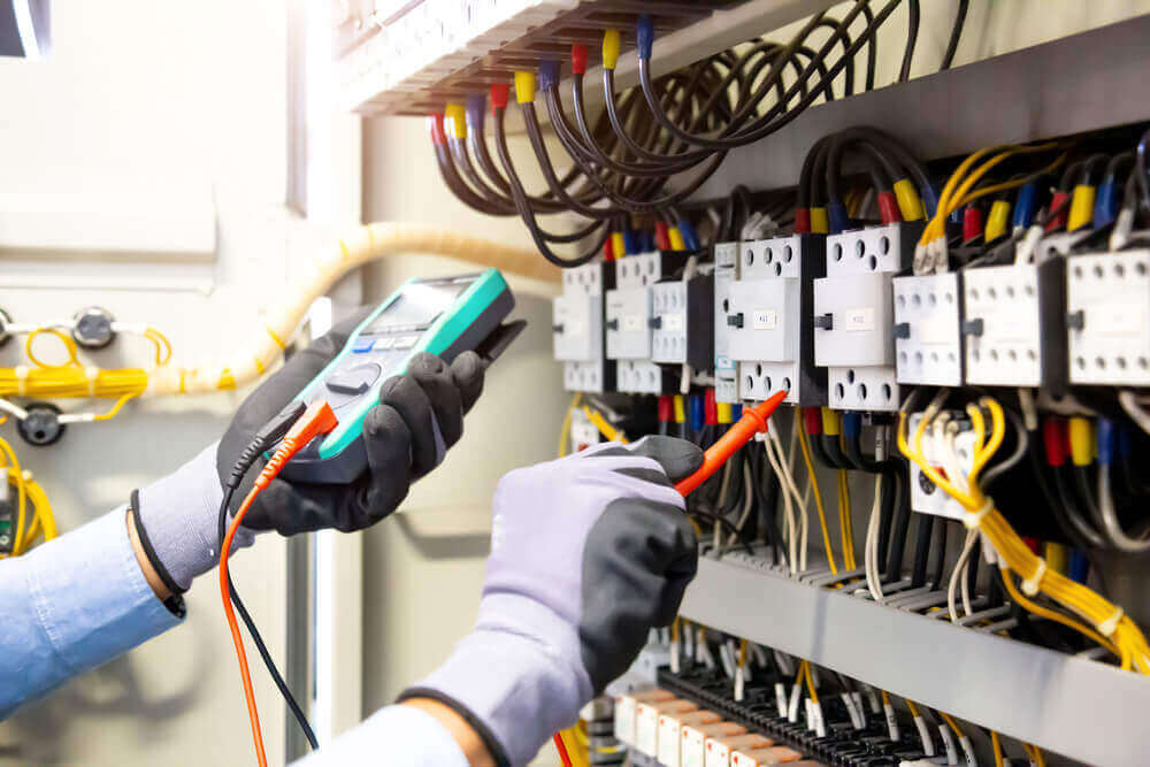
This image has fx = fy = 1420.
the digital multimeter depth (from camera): 83.5 cm
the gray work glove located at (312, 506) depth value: 82.6 cm
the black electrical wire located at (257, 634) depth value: 79.8 cm
